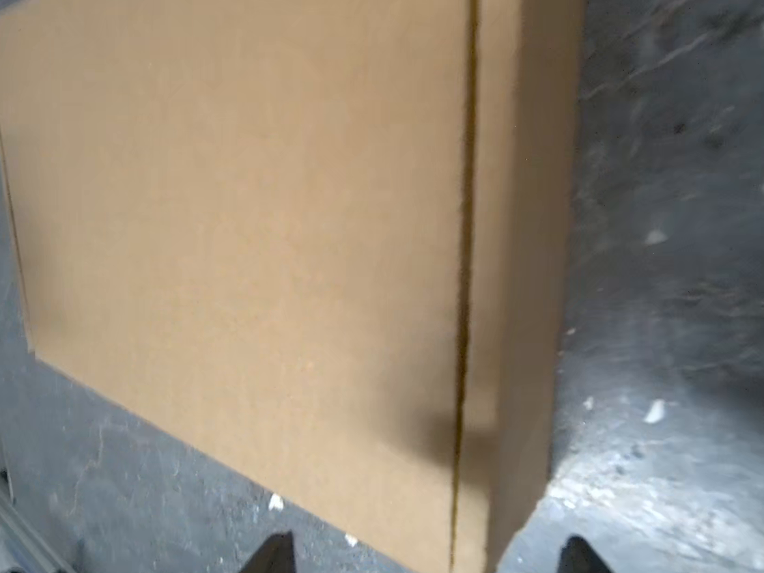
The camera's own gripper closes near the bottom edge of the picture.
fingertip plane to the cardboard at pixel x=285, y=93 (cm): 7
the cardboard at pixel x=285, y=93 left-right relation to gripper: left
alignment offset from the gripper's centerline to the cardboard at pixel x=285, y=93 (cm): 3 left; 8 up
